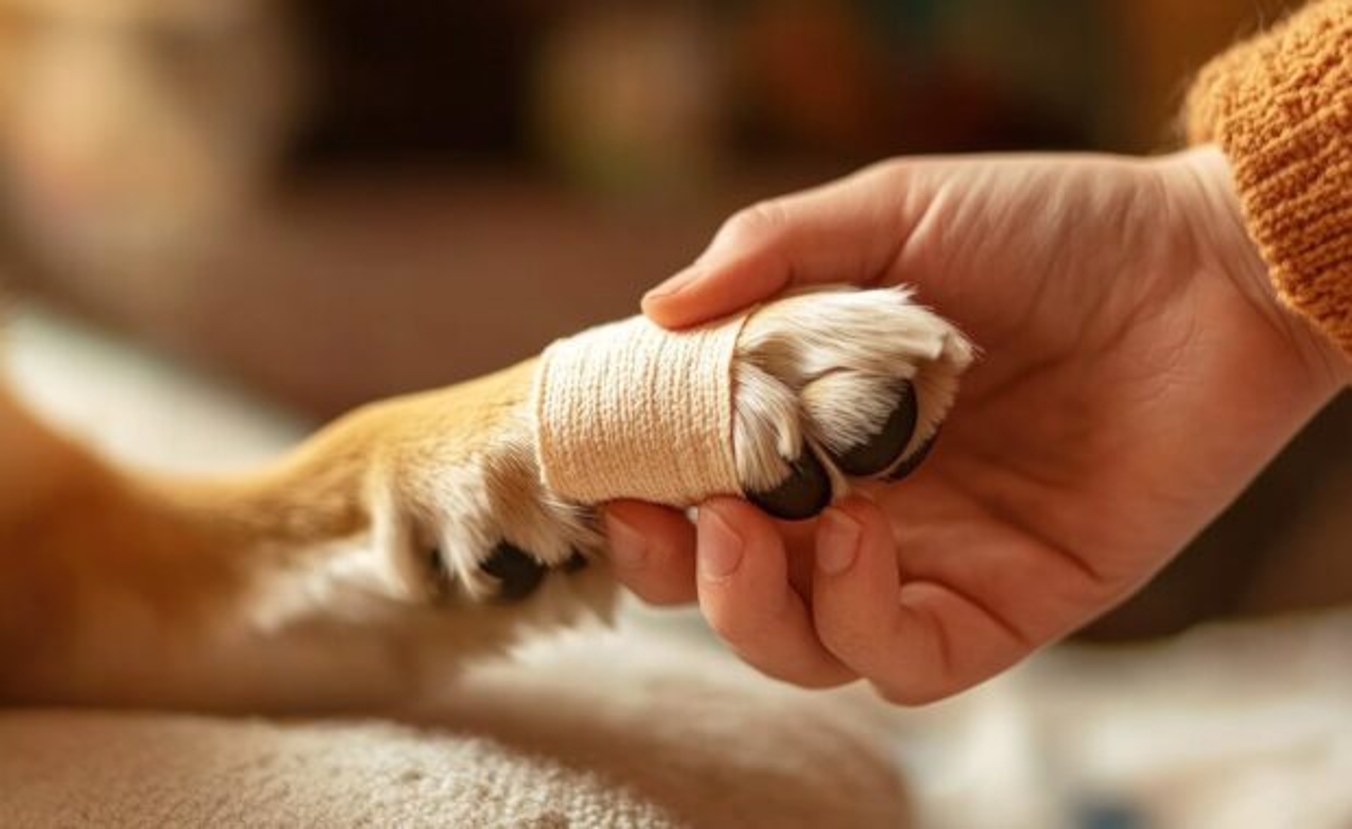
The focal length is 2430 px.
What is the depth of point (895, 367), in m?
0.503
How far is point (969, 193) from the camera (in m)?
0.590
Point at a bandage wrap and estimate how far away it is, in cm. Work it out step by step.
Location: (637, 413)
Edges: (537, 428), (731, 400)
Size in pixels = sqrt((731 - 537)^2 + (428 - 400)^2) = 196 px
True size ≈ 4.2 cm
Depth = focal length * true size / size in pixels = 2430 * 4.2 / 196 = 52.1 cm
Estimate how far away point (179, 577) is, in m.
0.642
